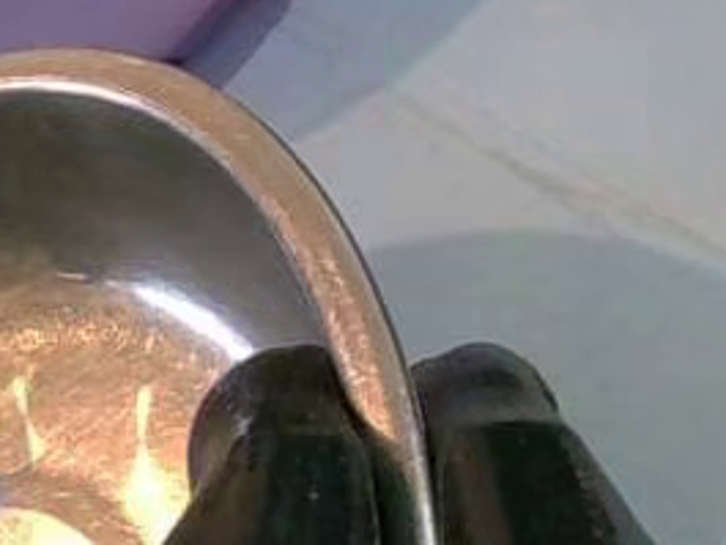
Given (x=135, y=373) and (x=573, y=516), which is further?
(x=135, y=373)

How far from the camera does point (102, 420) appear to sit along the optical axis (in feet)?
0.47

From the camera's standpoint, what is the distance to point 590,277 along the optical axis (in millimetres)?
134

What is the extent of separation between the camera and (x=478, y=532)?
7.0cm

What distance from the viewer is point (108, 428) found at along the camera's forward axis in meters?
0.14

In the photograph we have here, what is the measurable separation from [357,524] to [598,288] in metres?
0.07

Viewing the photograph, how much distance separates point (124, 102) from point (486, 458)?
0.207 feet

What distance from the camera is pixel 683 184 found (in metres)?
0.13

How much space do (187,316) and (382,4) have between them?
0.235 feet

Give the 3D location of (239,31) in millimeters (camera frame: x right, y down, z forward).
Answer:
(-23, -45, 211)

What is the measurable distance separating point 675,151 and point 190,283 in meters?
0.06

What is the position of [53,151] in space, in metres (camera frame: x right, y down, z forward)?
(-0.039, -0.015, 0.138)

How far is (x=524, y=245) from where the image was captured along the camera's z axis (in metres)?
0.14

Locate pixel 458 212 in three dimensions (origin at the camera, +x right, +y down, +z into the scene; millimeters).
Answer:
(12, -8, 150)

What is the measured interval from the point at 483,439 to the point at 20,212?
93 millimetres

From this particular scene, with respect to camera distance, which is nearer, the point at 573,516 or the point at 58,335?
the point at 573,516

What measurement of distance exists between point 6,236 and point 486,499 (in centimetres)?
10.3

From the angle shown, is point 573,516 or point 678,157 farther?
point 678,157

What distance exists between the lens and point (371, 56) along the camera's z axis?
0.18 metres

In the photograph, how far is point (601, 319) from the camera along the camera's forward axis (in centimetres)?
12.9

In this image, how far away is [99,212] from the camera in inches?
5.69
